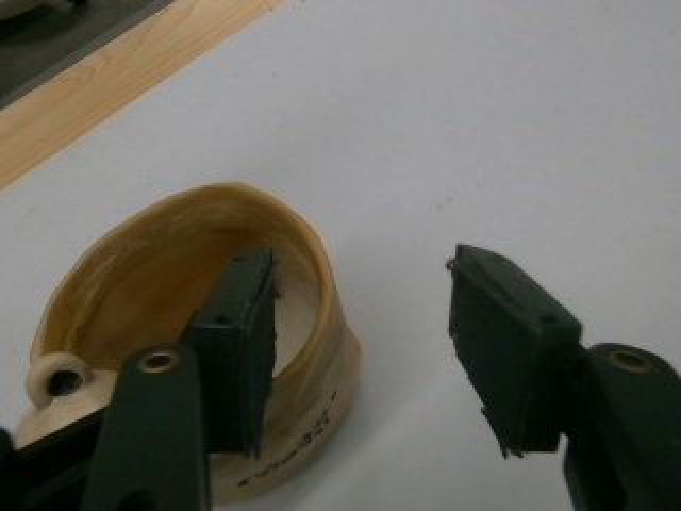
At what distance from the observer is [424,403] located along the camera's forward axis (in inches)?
6.72

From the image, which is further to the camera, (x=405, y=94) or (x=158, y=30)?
(x=158, y=30)

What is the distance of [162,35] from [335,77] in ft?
0.51

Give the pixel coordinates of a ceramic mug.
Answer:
(184, 320)

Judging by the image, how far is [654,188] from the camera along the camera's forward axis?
7.93 inches

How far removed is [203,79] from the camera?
0.27 m

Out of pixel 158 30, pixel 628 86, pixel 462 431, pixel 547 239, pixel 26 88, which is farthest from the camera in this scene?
pixel 26 88

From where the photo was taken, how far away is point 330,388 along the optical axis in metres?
0.14

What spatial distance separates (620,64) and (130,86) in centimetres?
28.7

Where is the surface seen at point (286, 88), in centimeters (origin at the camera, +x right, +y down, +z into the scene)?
(-3.1, -9.3, 25.4)

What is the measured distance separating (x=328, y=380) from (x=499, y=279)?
2.48 inches

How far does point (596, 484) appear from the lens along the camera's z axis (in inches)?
2.57

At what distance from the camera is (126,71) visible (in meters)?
0.31

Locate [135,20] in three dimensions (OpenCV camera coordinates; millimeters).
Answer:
(-607, -694, 1323)

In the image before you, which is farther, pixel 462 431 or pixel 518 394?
pixel 462 431

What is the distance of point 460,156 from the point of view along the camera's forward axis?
0.22 metres

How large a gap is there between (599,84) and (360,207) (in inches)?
5.24

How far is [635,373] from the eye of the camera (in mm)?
68
